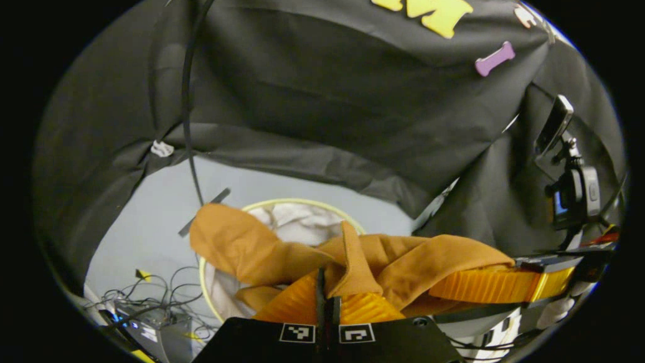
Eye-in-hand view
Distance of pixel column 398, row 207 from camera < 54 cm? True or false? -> False
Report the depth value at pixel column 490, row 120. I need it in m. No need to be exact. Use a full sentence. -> Pixel column 490, row 120 sits 0.62 m from the camera.
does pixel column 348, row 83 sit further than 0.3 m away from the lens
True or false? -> True
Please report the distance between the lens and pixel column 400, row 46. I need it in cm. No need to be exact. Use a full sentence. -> Pixel column 400, row 46 is at a depth of 48 cm.
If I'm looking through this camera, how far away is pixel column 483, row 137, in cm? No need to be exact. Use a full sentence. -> Looking through the camera, pixel column 483, row 137 is about 68 cm away.
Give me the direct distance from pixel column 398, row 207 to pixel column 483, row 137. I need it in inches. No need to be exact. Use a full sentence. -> From pixel column 398, row 207 to pixel column 483, row 137 it is 26 in.
